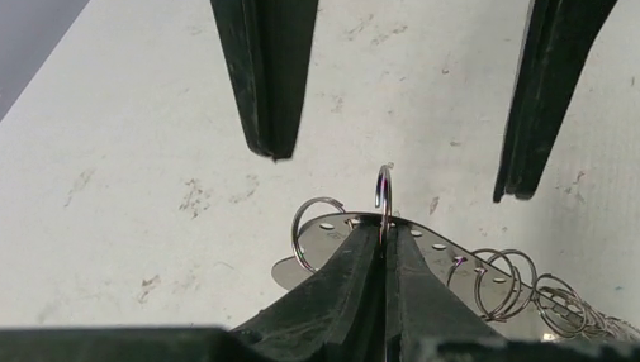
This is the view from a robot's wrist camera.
* **depth of the point at x=634, y=174:** 258 millimetres
* **depth at the point at x=127, y=218:** 450 millimetres
* **the point at x=444, y=166 observed depth:** 322 millimetres
* **the point at x=27, y=320 depth value:** 444 millimetres
* **the point at x=398, y=76 rearward offset from the point at x=527, y=151:** 264 millimetres
* **the point at x=285, y=67 depth estimate:** 133 millimetres
